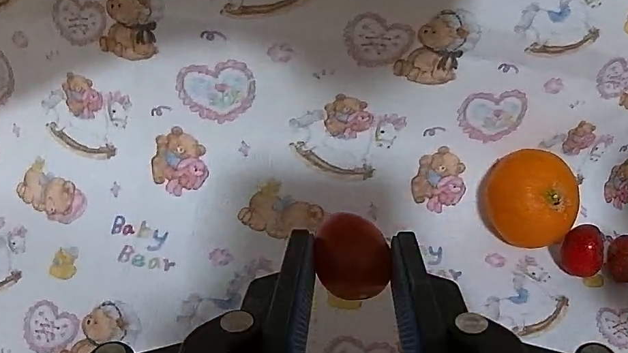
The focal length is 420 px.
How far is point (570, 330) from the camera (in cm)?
16.1
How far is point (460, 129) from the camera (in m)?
0.202
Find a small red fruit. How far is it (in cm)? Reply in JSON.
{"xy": [352, 256], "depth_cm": 11.6}
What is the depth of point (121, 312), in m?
0.145
